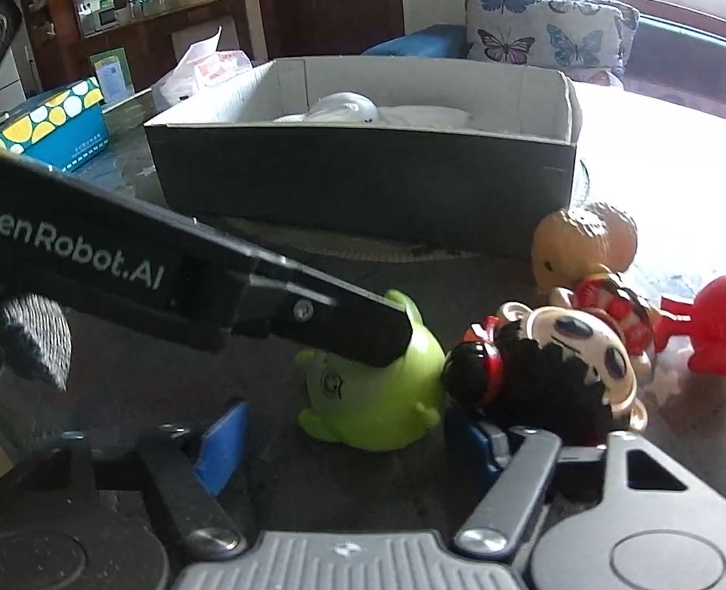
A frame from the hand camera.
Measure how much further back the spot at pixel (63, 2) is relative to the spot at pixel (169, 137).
around 2593 millimeters
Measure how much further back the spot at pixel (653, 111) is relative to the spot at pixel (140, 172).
around 73 millimeters
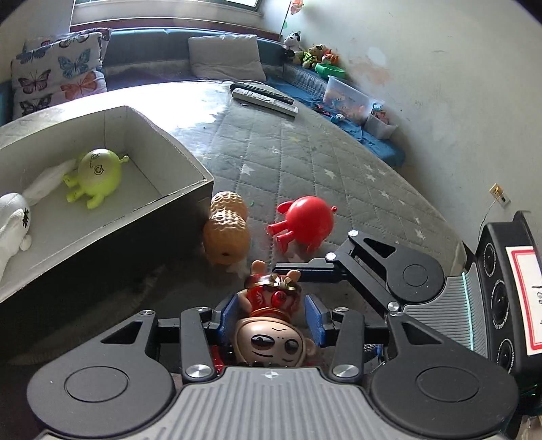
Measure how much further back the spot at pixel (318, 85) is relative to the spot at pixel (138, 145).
around 1508 millimeters
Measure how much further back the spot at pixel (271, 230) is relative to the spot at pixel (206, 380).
around 188 millimeters
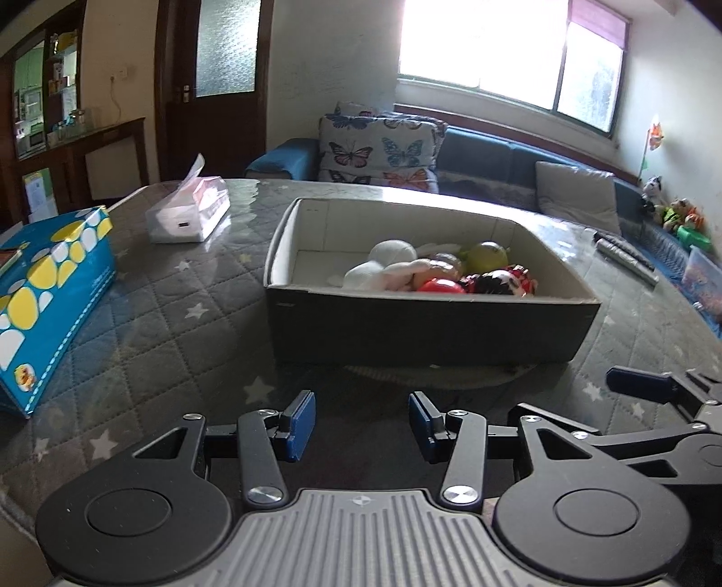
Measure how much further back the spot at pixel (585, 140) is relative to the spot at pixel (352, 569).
around 2036 millimeters
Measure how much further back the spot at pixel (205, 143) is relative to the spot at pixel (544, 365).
around 1719 millimeters
